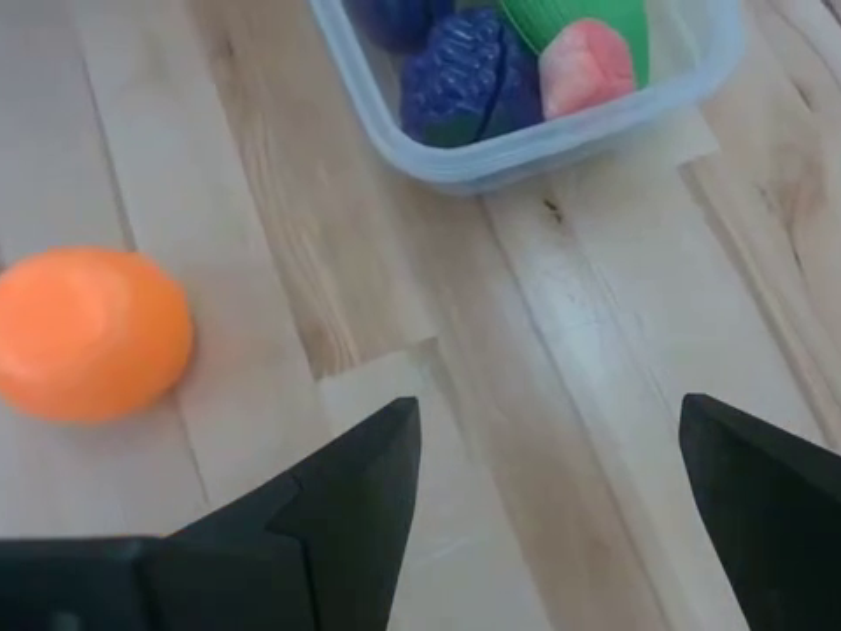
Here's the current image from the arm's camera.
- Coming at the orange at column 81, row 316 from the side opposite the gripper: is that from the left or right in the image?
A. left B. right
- A. left
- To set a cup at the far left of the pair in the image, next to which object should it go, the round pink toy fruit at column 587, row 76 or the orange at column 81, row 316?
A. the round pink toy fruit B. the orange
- B. the orange
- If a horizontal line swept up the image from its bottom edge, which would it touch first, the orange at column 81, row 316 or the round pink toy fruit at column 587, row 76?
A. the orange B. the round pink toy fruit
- A. the orange
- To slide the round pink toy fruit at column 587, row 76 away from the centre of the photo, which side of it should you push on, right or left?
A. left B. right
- A. left
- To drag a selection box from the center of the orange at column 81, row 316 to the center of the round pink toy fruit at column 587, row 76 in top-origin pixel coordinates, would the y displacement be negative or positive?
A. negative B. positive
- A. negative
